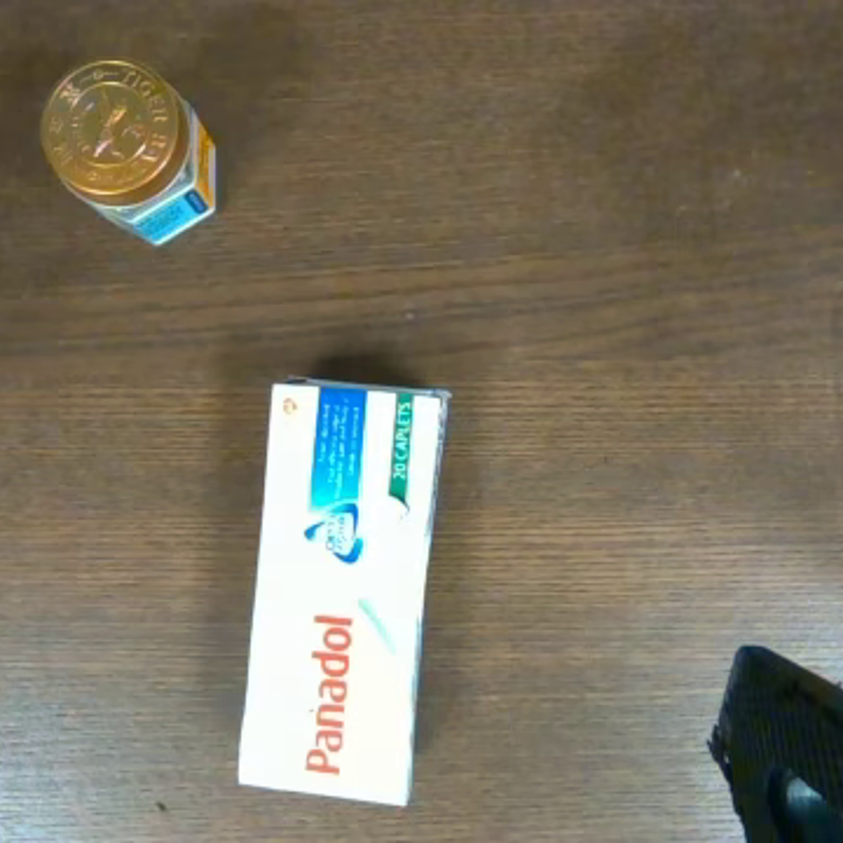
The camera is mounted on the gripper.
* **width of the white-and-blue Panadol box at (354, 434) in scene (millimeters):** 48
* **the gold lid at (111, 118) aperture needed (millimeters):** 40
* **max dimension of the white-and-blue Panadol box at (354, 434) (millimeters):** 119
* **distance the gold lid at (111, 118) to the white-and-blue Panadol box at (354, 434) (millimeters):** 110
